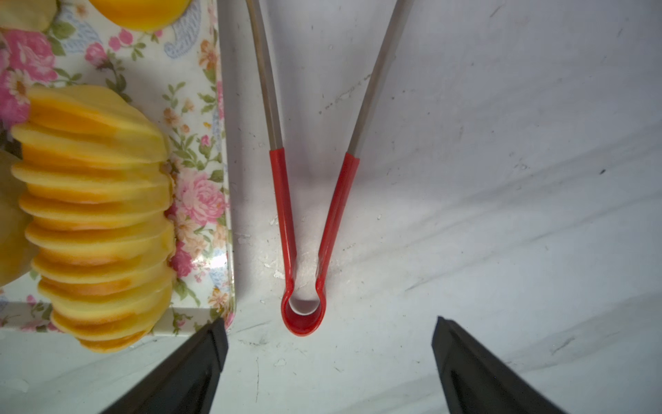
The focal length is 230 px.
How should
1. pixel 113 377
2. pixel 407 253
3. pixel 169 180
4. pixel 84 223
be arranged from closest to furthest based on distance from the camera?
pixel 84 223 → pixel 169 180 → pixel 407 253 → pixel 113 377

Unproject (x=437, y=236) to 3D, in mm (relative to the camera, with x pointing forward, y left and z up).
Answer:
(164, -78, -22)

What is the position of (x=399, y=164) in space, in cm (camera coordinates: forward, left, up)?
(15.3, -4.8, 2.4)

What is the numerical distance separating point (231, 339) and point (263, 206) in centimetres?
10.6

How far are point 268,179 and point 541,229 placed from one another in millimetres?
193

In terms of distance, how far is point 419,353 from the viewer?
0.612 feet

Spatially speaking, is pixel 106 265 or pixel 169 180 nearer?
pixel 106 265

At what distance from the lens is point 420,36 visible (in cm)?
13.6

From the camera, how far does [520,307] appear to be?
17.7cm

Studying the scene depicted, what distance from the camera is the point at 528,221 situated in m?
0.162

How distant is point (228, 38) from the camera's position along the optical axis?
136mm

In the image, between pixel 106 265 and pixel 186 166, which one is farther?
pixel 186 166

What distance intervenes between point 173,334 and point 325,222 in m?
0.129

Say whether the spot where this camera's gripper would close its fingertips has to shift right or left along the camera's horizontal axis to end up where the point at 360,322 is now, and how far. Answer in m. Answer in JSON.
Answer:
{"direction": "right", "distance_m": 0.025}

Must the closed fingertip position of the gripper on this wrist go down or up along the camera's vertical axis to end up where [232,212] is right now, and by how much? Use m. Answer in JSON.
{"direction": "up", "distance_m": 0.044}

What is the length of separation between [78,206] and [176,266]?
6.8 cm

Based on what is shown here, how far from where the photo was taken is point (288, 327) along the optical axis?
6.71 inches

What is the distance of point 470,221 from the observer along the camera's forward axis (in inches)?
6.36

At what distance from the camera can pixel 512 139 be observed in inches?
5.87

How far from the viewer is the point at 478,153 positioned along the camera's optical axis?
5.96 inches

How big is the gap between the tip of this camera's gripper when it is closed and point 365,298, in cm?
8.7

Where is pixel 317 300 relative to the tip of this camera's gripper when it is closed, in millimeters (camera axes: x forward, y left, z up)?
(80, 8, -18)

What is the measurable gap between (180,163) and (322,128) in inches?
3.74

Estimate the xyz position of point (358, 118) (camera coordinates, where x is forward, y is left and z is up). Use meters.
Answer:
(0.146, -0.020, 0.049)

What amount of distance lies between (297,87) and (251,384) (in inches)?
8.58

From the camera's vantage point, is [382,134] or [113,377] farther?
[113,377]

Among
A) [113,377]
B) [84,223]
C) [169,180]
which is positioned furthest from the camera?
[113,377]
